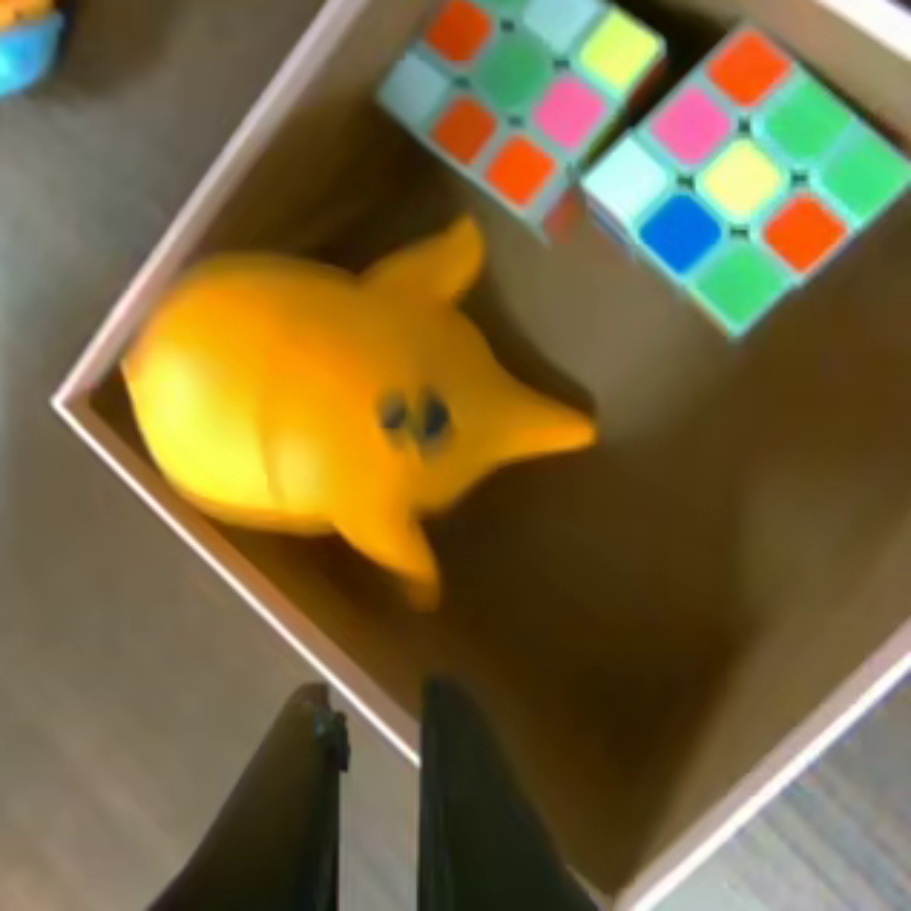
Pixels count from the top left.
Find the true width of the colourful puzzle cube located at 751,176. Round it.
approximately 6 centimeters

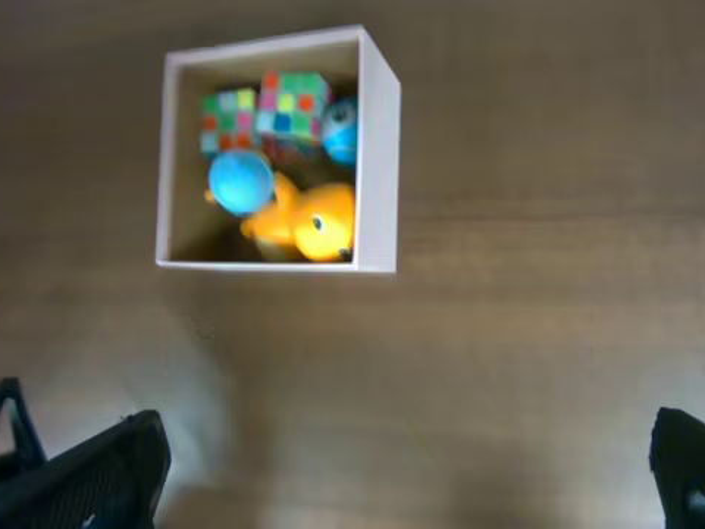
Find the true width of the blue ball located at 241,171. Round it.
approximately 6 centimeters

